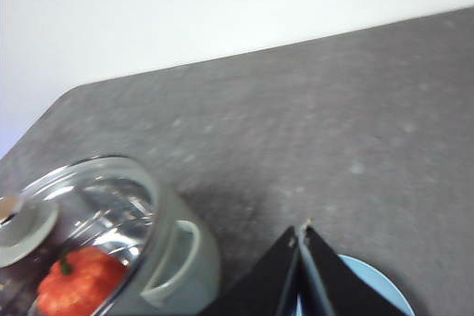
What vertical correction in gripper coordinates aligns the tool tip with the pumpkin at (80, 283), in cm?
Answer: Down by 17 cm
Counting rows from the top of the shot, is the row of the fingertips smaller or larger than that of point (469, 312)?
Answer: Smaller
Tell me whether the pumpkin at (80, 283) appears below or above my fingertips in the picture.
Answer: Below
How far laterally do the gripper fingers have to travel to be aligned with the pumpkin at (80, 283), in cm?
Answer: Left by 20 cm
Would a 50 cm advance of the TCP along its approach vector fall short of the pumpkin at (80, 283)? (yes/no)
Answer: No
